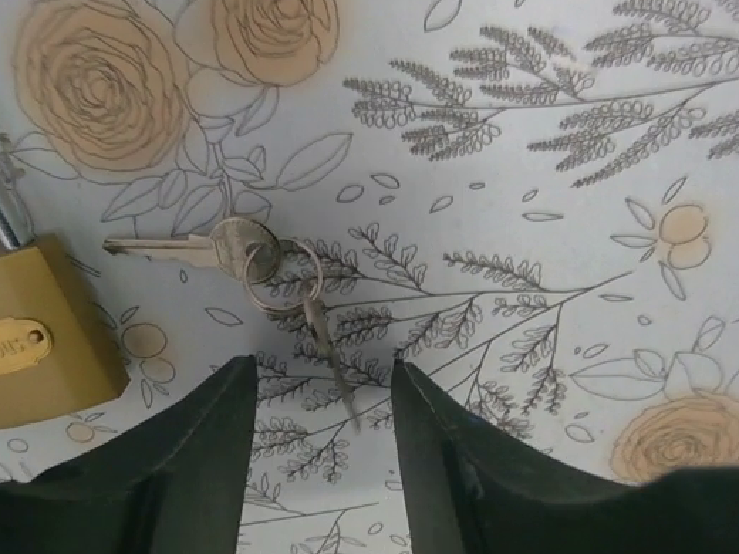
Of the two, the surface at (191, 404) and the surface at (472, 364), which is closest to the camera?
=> The surface at (191, 404).
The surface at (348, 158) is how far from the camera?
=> 12.8 centimeters.
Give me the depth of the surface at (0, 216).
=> 12.7 centimeters.
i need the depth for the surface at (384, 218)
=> 13.4 centimeters.
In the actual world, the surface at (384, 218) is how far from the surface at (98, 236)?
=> 7.1 centimeters.
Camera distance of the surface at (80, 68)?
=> 11.8 centimeters.
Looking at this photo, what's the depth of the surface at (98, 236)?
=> 13.5 centimeters.
